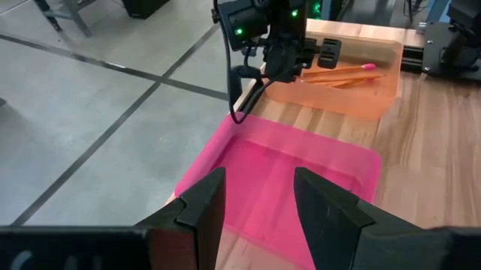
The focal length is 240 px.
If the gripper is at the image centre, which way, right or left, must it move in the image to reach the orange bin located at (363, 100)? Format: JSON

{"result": "right"}

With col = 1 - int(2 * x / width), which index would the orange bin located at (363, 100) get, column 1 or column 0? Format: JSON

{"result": "column 0"}

